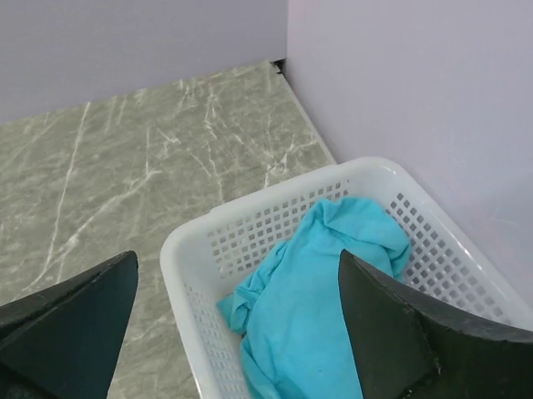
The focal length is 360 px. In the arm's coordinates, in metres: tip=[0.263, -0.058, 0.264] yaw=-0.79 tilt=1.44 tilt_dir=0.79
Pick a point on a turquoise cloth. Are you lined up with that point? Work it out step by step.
Turquoise cloth: at (294, 350)
Going straight down, the gripper lands at: (258, 364)
Error right in the image ≈ 0.035 m
Error up in the image ≈ 0.012 m
Image right, in the arm's axes = (cos(yaw), sin(yaw)) = (cos(-0.79), sin(-0.79)) = (0.704, -0.710)
Image up, in the arm's axes = (-sin(yaw), cos(yaw)) = (0.710, 0.704)
Move = error right × image right + error up × image up = 0.035 × (0.704, -0.710) + 0.012 × (0.710, 0.704) = (0.033, -0.016) m
New position = tip + move = (0.263, -0.058) + (0.033, -0.016) = (0.296, -0.074) m
Length of the move = √(0.033² + (-0.016)²) = 0.037 m
Lined up (within 0.02 m)? 0.037 ≥ 0.02, so no
